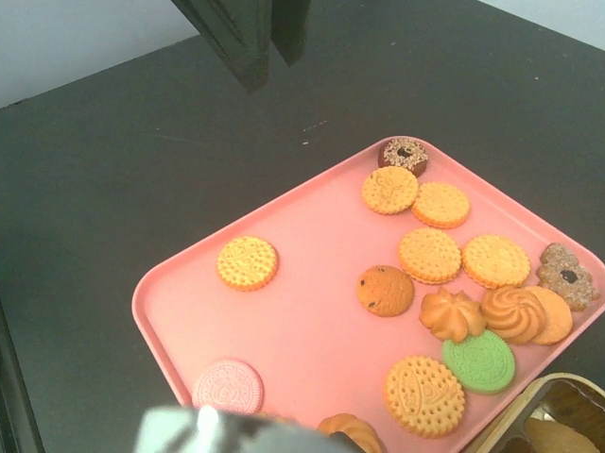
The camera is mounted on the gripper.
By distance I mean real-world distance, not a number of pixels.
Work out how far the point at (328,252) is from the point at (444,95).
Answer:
It's about 257 millimetres.
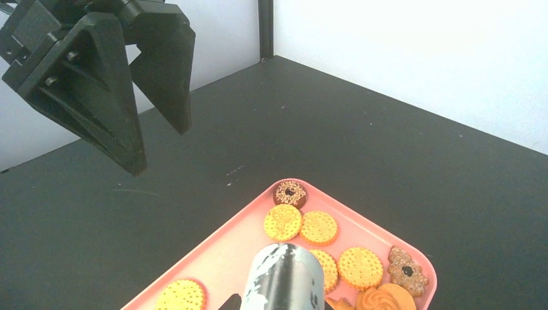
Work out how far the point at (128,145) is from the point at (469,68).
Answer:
It's about 563 millimetres.
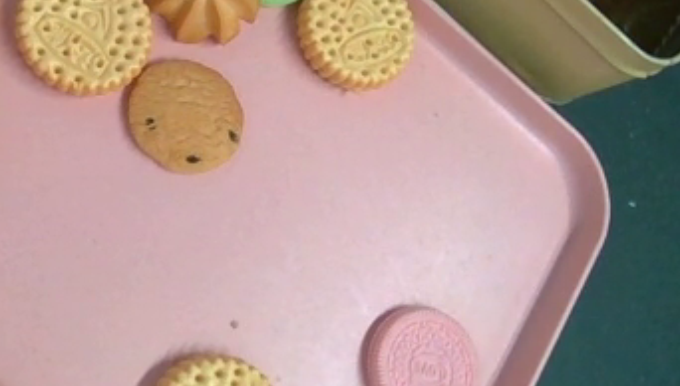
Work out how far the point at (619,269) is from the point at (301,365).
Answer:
It's about 155 millimetres.
